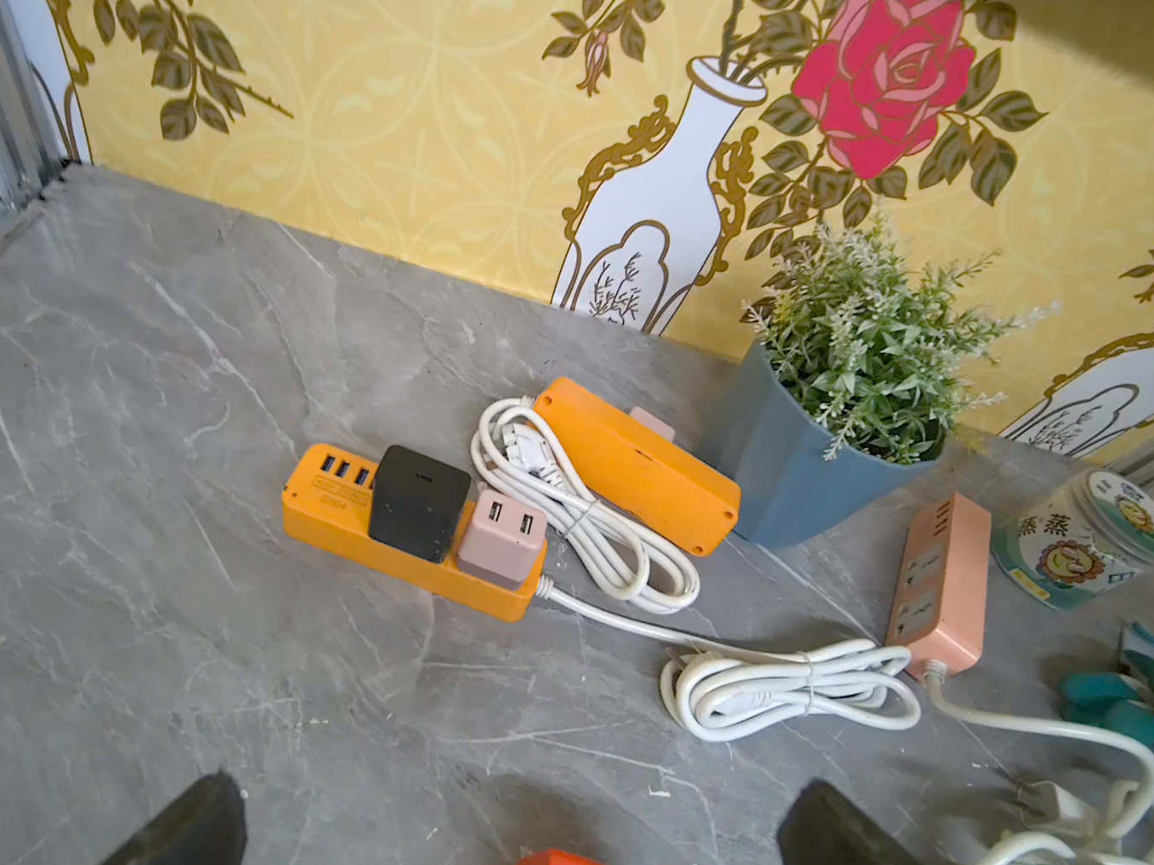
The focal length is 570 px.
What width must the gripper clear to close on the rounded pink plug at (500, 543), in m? 0.039 m
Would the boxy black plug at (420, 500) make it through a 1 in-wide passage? no
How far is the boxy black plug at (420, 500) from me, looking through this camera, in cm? 29.0 cm
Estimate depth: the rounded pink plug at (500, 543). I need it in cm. 30.1 cm
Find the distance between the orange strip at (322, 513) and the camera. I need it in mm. 328 mm
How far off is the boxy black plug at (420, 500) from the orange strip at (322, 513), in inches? 2.9 in
